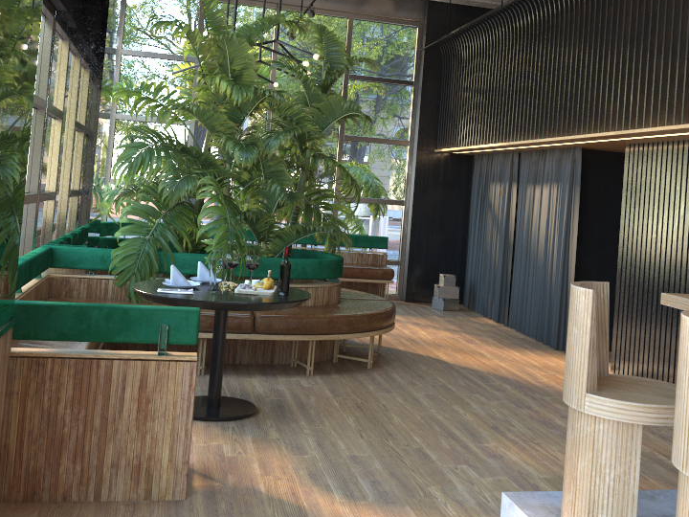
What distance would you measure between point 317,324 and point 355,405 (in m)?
0.89

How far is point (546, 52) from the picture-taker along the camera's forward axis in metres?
7.96

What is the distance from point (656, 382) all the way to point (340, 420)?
7.54ft

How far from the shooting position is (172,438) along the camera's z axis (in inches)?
155

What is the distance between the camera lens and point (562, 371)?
742cm

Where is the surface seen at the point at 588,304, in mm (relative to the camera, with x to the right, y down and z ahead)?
(962, 183, 3343)

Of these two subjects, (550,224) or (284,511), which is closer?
(284,511)

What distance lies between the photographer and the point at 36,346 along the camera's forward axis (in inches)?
187

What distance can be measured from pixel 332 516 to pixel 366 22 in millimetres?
8465

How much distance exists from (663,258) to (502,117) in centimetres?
283

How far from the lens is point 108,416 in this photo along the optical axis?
3.88 meters

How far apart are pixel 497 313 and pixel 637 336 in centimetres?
299

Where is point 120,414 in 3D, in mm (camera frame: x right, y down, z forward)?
(-977, 672, 3893)

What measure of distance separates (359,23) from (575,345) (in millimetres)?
8526

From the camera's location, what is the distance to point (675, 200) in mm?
6636

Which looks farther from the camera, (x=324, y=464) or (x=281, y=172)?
(x=281, y=172)

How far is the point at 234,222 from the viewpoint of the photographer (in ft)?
22.1

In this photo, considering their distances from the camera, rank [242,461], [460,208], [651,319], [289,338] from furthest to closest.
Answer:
[460,208] > [651,319] > [289,338] > [242,461]

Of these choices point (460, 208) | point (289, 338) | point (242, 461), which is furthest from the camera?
point (460, 208)

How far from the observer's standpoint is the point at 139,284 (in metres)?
5.38

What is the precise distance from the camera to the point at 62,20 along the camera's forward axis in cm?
649

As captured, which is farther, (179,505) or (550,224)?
(550,224)

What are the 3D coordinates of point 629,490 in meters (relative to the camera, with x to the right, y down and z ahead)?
(1.09, 0.88, 3.30)
